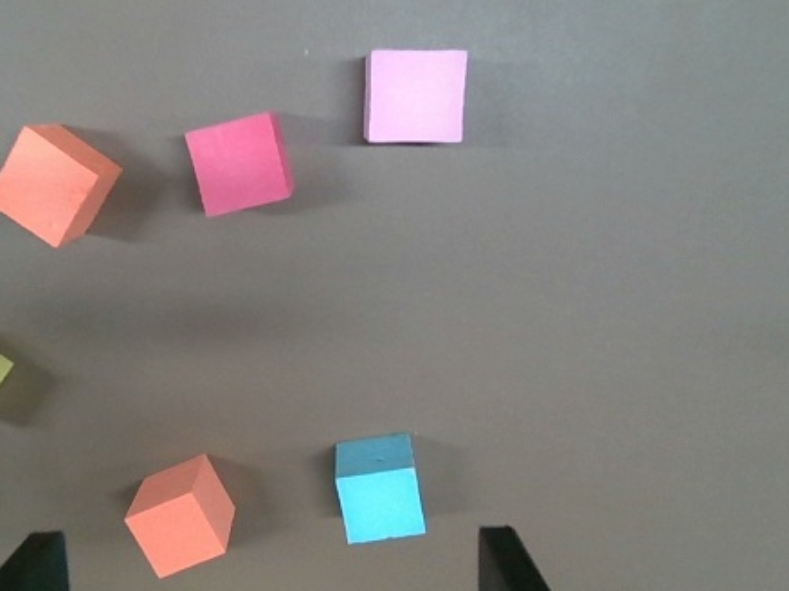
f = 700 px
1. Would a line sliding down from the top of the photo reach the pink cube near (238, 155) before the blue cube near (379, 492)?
yes
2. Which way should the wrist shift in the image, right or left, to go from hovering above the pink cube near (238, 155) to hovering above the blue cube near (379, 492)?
right
